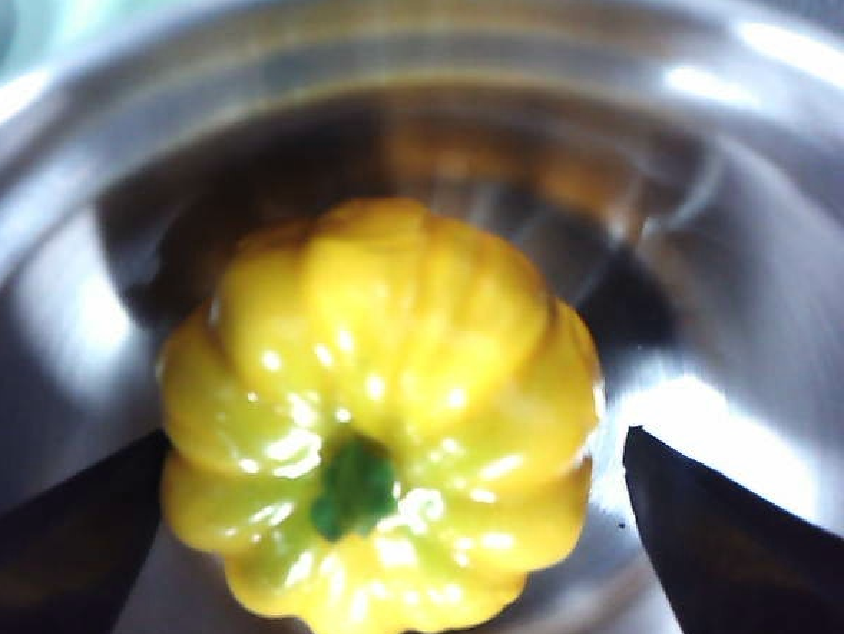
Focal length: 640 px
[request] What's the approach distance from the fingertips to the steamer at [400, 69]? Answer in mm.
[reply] Roughly 30 mm ahead of the tips.
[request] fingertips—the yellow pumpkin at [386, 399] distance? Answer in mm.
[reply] Around 33 mm to the yellow pumpkin at [386, 399].
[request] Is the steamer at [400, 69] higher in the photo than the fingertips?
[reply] Yes.
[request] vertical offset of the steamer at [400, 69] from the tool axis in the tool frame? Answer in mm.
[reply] It's 67 mm up.
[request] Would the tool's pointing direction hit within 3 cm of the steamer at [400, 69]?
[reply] No.
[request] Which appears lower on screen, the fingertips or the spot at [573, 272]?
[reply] In the frame, the fingertips appear lower than the spot at [573, 272].
